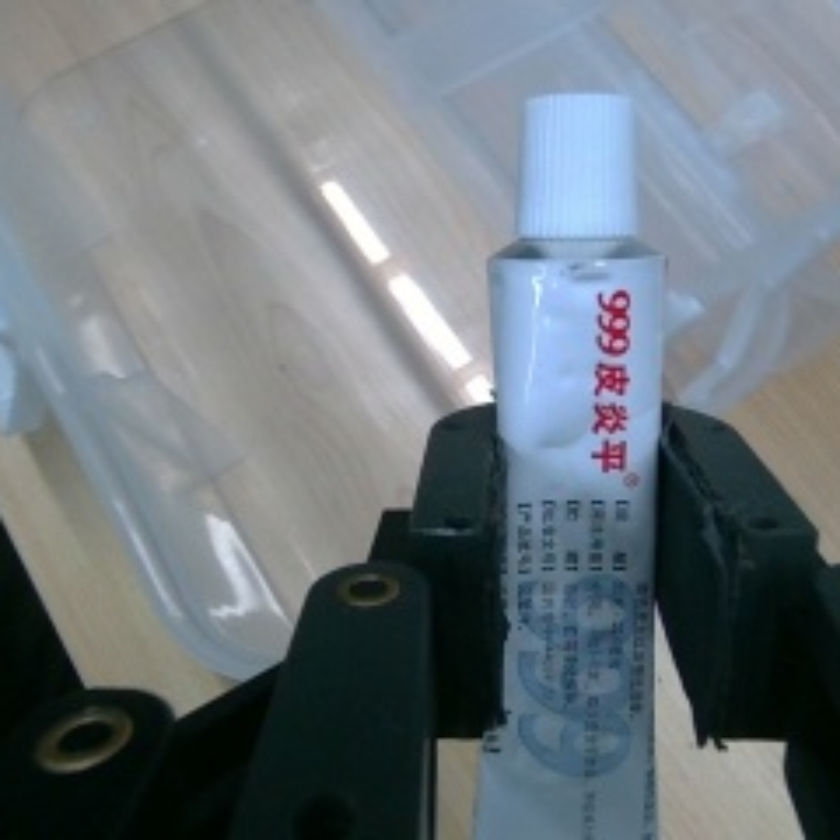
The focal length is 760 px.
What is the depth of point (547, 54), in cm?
36.1
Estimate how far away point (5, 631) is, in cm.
29.9
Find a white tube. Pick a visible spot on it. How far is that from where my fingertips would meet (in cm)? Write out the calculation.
Where the fingertips would meet: pixel (569, 463), depth: about 11.2 cm
White tube: pixel (572, 456), depth: about 9.2 cm
Ahead = object depth - fingertip depth = 9.2 - 11.2 = -2.0 cm
Right of the fingertips: about -0.1 cm
Down from the fingertips: about -0.2 cm
Total distance = sqrt(ahead^2 + right^2 + down^2) = sqrt((-2.0)^2 + (-0.1)^2 + (-0.2)^2) = 2.0 cm
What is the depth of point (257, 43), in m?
0.360
